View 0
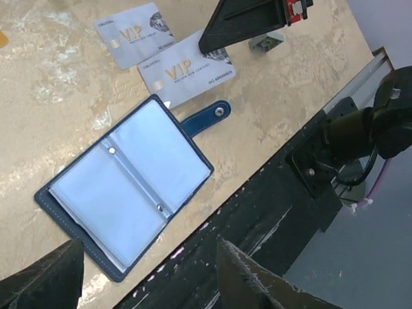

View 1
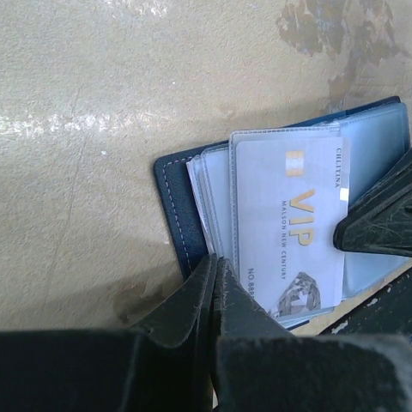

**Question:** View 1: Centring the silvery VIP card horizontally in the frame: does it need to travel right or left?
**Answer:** Left.

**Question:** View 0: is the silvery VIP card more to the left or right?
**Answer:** Left.

